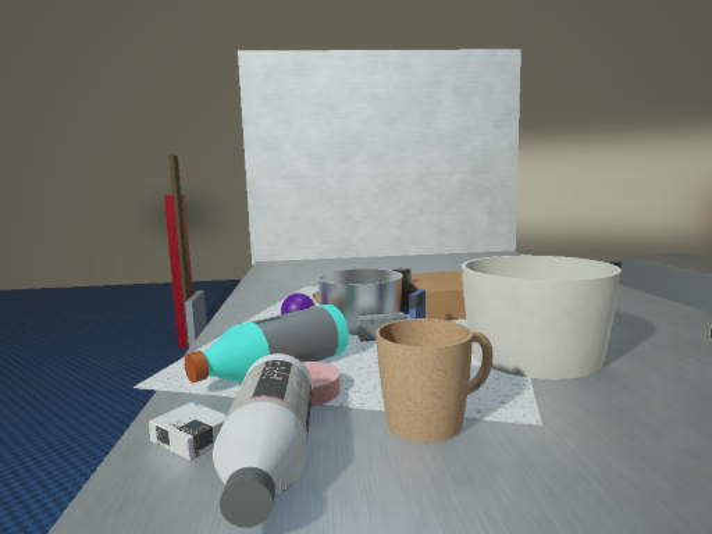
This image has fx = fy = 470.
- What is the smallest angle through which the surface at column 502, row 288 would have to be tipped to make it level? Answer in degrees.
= 87
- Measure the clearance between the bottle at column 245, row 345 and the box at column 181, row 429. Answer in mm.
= 37
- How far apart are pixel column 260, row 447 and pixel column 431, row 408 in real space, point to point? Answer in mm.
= 144
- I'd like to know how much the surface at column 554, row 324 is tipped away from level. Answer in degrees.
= 84
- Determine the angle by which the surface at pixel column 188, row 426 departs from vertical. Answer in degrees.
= 90
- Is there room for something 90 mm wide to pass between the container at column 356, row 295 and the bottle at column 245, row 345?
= no
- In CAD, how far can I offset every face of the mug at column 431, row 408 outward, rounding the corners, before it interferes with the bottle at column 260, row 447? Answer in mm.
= 60
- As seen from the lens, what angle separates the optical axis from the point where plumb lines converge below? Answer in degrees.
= 80
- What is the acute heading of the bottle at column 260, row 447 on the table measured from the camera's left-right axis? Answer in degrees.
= 87
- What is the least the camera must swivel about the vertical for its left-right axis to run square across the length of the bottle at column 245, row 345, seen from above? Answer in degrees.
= 49
